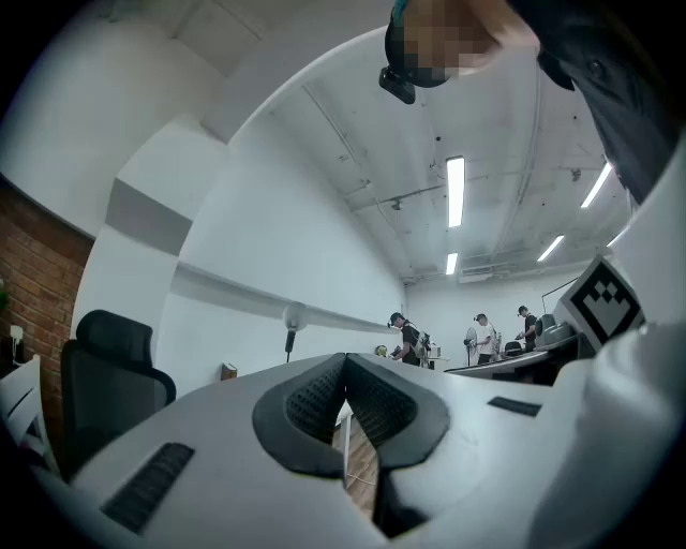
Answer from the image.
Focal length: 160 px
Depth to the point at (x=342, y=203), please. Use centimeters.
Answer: 217 cm.
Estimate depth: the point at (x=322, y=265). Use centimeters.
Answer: Depth: 158 cm.
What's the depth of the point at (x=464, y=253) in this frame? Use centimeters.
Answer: Around 368 cm.
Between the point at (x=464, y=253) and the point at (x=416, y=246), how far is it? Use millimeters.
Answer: 1496 mm or so.
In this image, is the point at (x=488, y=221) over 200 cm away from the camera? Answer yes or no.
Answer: Yes
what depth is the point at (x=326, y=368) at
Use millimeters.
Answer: 89 mm or so.
